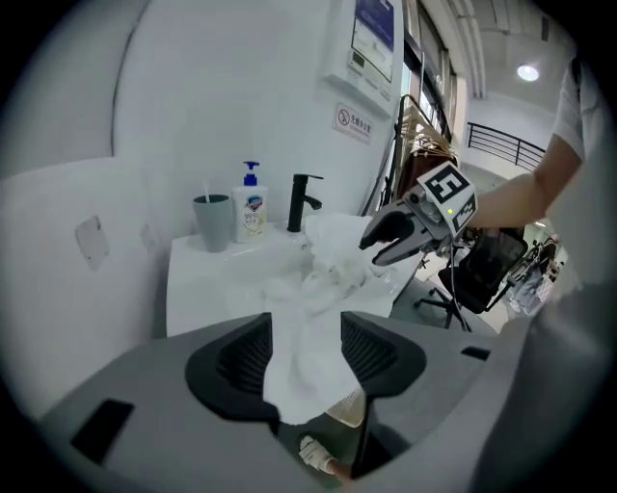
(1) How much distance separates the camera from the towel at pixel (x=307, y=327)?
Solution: The distance from the camera to the towel at pixel (x=307, y=327) is 19.2 cm.
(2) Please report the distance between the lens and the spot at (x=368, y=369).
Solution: The distance from the camera to the spot at (x=368, y=369) is 6.1 cm.
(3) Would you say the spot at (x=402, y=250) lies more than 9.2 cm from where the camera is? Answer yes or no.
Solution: yes
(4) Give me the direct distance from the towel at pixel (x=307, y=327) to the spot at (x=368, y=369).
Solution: The distance from the towel at pixel (x=307, y=327) to the spot at (x=368, y=369) is 14.5 cm.
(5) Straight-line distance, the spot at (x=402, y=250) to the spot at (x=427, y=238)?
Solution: Measured in 3D, the distance from the spot at (x=402, y=250) to the spot at (x=427, y=238) is 4.4 cm.
